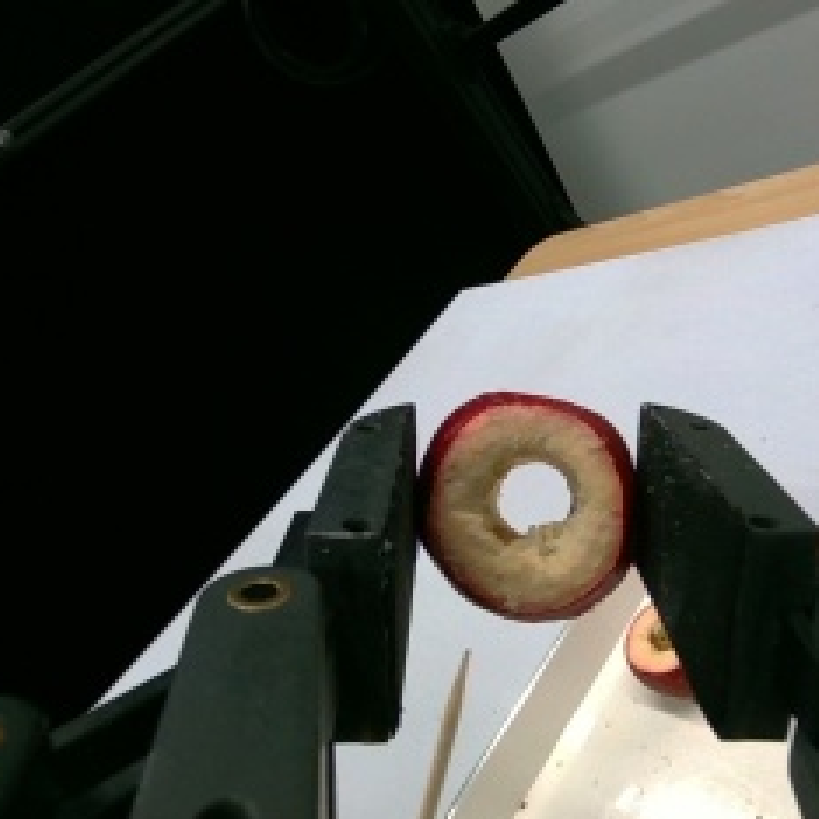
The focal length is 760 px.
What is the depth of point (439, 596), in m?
0.348
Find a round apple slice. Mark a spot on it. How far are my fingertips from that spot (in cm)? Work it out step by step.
Where the fingertips would meet: at (524, 463), depth ≈ 11.2 cm
Round apple slice: at (533, 572), depth ≈ 8.1 cm
Forward = object depth - fingertip depth = 8.1 - 11.2 = -3.1 cm
Right of the fingertips ≈ -0.1 cm
Down from the fingertips ≈ 1.0 cm
Straight-line distance = sqrt(forward^2 + right^2 + down^2) = sqrt((-3.1)^2 + (-0.1)^2 + 1.0^2) = 3.3 cm
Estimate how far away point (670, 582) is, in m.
0.086
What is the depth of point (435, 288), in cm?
144.2
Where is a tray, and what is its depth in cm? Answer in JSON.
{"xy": [607, 761], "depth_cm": 23.0}
